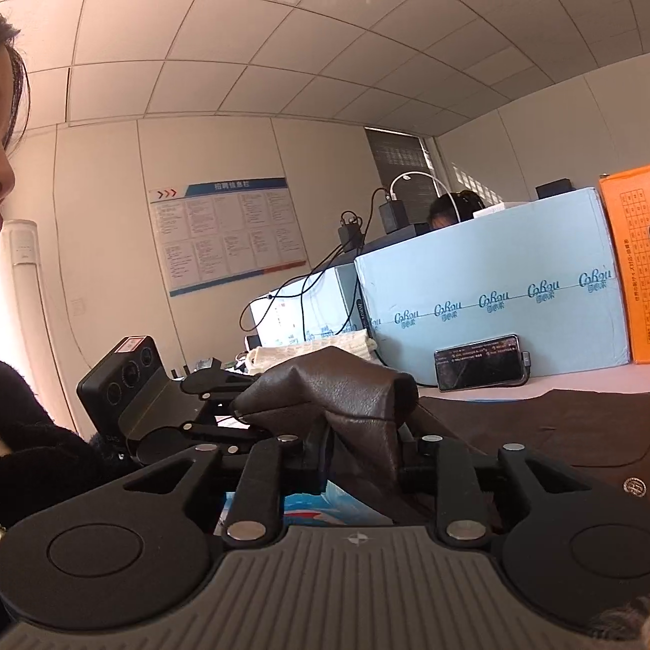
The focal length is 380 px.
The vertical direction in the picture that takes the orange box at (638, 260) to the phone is down.
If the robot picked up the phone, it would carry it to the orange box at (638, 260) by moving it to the right in the frame.
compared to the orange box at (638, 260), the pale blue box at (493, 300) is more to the left in this shot.
